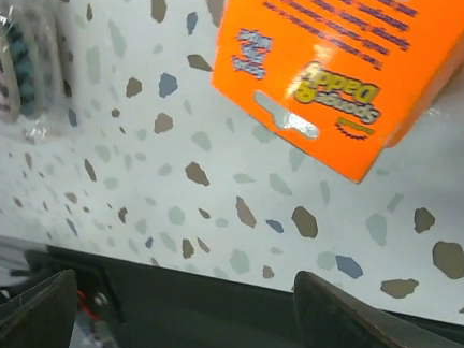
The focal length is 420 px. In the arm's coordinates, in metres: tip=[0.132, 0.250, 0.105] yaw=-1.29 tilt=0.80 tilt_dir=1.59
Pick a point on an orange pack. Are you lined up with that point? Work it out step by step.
Orange pack: pixel (336, 56)
Going straight down, the gripper lands at: (331, 176)
Error right in the image ≈ 0.014 m
Error up in the image ≈ 0.070 m
Image right, in the arm's axes = (cos(yaw), sin(yaw)) = (cos(-1.29), sin(-1.29)) = (0.277, -0.961)
Image up, in the arm's axes = (-sin(yaw), cos(yaw)) = (0.961, 0.277)
Move = error right * image right + error up * image up = 0.014 * (0.277, -0.961) + 0.070 * (0.961, 0.277) = (0.071, 0.006) m
New position = tip + move = (0.132, 0.250) + (0.071, 0.006) = (0.203, 0.256) m
Length of the move = sqrt(0.071^2 + 0.006^2) = 0.071 m
Lined up (within 0.02 m)? 0.071 >= 0.02, so no
